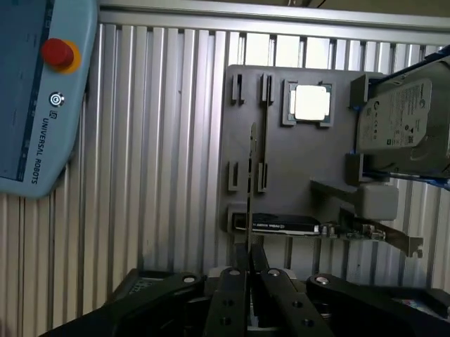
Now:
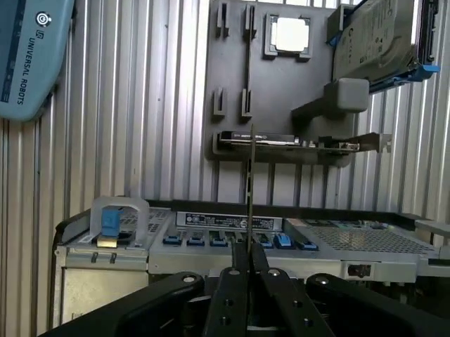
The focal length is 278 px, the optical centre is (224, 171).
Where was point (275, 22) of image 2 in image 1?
[294, 89]
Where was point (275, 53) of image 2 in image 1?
[294, 122]
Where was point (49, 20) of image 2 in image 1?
[62, 99]
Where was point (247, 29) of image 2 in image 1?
[264, 100]
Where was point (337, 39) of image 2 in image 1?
[360, 107]
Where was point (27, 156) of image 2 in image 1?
[42, 227]
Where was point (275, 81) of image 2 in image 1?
[293, 150]
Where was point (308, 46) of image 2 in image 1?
[329, 114]
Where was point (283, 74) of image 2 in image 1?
[302, 142]
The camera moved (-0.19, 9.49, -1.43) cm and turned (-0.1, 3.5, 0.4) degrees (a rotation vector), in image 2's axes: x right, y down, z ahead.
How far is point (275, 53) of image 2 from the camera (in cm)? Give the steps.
Match in image 1: (294, 122)
Lens distortion: small
With the camera's turn undone = (294, 122) rotated by (0.1, -3.5, -0.4) degrees = (276, 122)
Disparity in y = 122 - 53 = 69 px
Pixels from centre = 122 - 171 = -49 px
Depth = (focal length * move down - pixels from centre * move ahead) / disparity = (278 * 9.49 - (-49) * (-1.43)) / 69 = (2638.22 - 70.07) / 69 = 2568.15 / 69 = 37.2 cm
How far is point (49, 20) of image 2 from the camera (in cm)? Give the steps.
Match in image 1: (62, 99)
Lens distortion: small
With the camera's turn undone = (62, 99) rotated by (0.1, -3.5, -0.4) degrees = (38, 97)
Disparity in y = 97 - 20 = 77 px
Pixels from centre = 97 - 171 = -74 px
Depth = (focal length * move down - pixels from centre * move ahead) / disparity = (278 * 9.49 - (-74) * (-1.43)) / 77 = (2638.22 - 105.82) / 77 = 2532.4 / 77 = 32.9 cm
